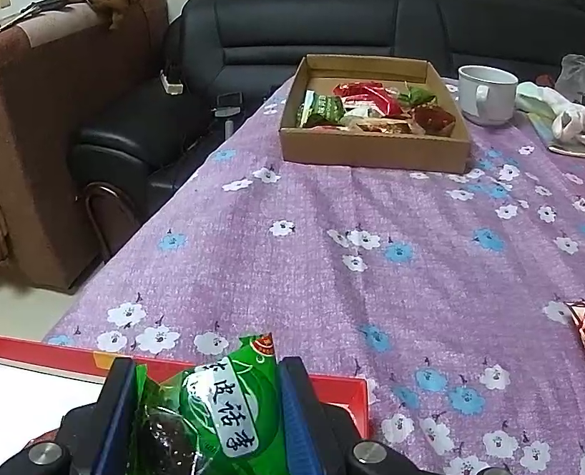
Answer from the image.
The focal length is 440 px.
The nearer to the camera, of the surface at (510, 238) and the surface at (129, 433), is the surface at (129, 433).
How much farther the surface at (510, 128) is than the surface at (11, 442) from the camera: 337 millimetres.
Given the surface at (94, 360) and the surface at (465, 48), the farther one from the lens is the surface at (465, 48).
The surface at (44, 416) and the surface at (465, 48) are 1535 millimetres apart.
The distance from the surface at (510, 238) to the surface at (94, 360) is 332 millimetres.
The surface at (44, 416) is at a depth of 210 millimetres.
